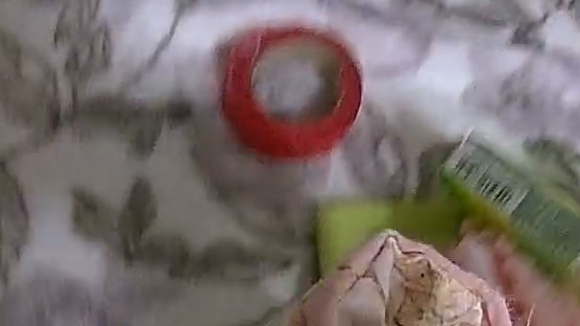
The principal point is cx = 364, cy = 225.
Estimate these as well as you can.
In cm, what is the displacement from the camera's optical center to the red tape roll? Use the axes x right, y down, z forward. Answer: (-3.4, -4.0, 23.4)
